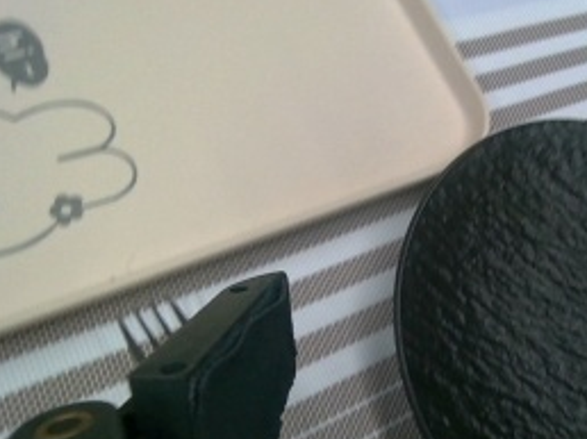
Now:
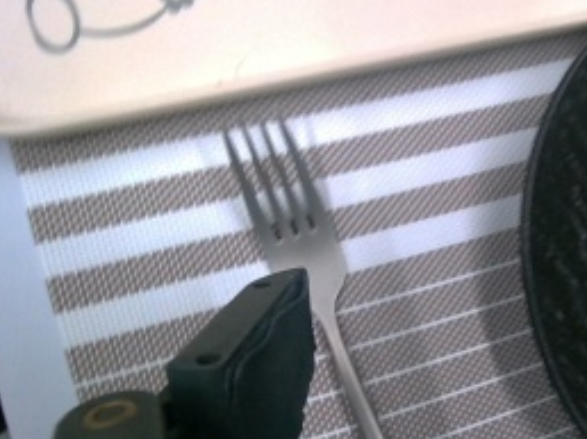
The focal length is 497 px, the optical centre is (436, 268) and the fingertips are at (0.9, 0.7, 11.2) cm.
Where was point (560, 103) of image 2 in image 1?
[411, 245]
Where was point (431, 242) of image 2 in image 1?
[326, 378]
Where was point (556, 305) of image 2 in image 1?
[441, 413]
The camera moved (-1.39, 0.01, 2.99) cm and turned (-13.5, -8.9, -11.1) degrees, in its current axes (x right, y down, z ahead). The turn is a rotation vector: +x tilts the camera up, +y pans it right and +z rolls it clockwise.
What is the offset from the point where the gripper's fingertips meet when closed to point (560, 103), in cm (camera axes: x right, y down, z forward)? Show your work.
Match in image 1: (411, 245)
Lens distortion: small
Corrected for the turn = (411, 245) rotated by (13.5, 8.9, 11.1) degrees = (506, 127)
Disparity in x = 506 - 560 = -54 px
Pixels from centre = 506 - 436 = 70 px
Depth = (focal length · move right - pixels from centre · move ahead) / disparity = (497 · (-1.39) - 70 · 2.99) / (-54) = (-690.83 - 209.3) / (-54) = -900.13 / (-54) = 16.7 cm
Right of the camera = (x - centre x) · depth / focal length = (560 - 436) · 16.7 / 497 = 4.2 cm
Down from the camera = (y - centre y) · depth / focal length = (103 - 268) · 16.7 / 497 = -5.5 cm
From the fingertips = (right, down, depth) - fingertips = (4.2, -5.5, 16.7) - (0.9, 0.7, 11.2) = (3.3, -6.2, 5.5) cm
Between the fingers? no
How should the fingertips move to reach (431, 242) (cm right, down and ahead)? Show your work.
Match in image 1: (326, 378)
Lens distortion: small
Corrected for the turn = (326, 378) rotated by (13.5, 8.9, 11.1) degrees = (399, 244)
Disparity in x = 399 - 431 = -32 px
Pixels from centre = 399 - 436 = -37 px
Depth = (focal length · move right - pixels from centre · move ahead) / disparity = (497 · (-1.39) - (-37) · 2.99) / (-32) = (-690.83 - (-110.63)) / (-32) = -580.2 / (-32) = 18.1 cm
Right of the camera = (x - centre x) · depth / focal length = (431 - 436) · 18.1 / 497 = -0.2 cm
Down from the camera = (y - centre y) · depth / focal length = (242 - 268) · 18.1 / 497 = -0.9 cm
From the fingertips = (right, down, depth) - fingertips = (-0.2, -0.9, 18.1) - (0.9, 0.7, 11.2) = (-1.1, -1.6, 6.9) cm
Between the fingers? no
